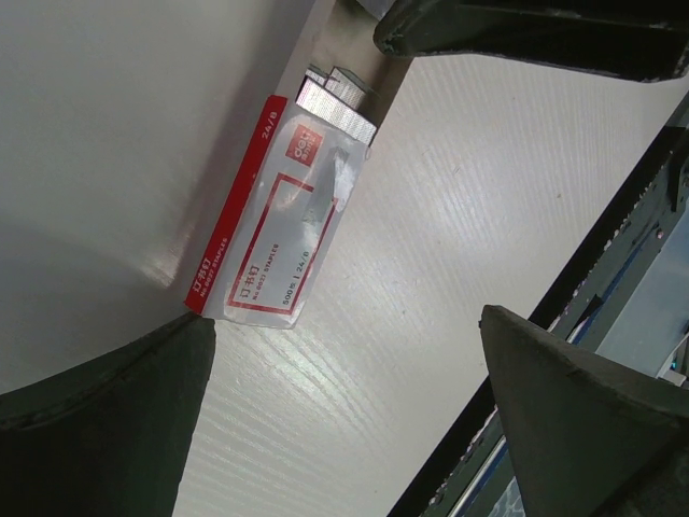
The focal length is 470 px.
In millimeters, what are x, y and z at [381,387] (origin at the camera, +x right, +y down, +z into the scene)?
(19, 65, 234)

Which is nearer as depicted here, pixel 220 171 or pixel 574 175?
pixel 220 171

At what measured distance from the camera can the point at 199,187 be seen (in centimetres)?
13.7

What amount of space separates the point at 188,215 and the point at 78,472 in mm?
78

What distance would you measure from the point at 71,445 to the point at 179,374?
0.150ft

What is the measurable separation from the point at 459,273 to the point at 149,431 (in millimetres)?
179

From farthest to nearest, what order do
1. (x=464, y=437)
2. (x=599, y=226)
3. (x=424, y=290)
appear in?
(x=599, y=226) → (x=464, y=437) → (x=424, y=290)

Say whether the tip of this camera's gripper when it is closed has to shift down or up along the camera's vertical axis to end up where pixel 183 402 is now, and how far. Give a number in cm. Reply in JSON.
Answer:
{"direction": "down", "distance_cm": 2.0}

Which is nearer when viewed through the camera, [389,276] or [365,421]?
[389,276]

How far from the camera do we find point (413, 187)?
0.653ft

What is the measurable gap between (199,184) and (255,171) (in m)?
0.02

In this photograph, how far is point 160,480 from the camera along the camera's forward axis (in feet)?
0.36

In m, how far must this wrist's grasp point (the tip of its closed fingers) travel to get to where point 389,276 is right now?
0.06

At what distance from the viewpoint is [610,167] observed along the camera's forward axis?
0.33 m

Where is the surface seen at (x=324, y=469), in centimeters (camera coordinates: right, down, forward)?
(-1.0, 10.3, 22.5)

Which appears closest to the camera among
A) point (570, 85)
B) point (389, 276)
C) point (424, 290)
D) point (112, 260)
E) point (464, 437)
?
point (112, 260)

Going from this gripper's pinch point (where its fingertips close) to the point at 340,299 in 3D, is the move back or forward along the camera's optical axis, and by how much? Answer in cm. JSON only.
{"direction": "forward", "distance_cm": 4.3}

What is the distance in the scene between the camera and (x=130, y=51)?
114mm

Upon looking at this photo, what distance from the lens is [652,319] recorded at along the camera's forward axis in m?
0.57

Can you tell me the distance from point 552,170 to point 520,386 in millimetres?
199

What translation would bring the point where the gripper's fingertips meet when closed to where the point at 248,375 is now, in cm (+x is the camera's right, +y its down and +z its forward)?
(-3.6, 2.5, 2.4)

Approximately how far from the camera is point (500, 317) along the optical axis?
5.19 inches

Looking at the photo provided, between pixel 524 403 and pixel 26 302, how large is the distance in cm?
12.7

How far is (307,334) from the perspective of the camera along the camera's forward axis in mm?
187

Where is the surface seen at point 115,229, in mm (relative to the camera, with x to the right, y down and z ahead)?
(-61, -8, 125)

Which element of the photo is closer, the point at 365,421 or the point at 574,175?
the point at 365,421

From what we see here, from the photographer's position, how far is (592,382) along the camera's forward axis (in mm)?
84
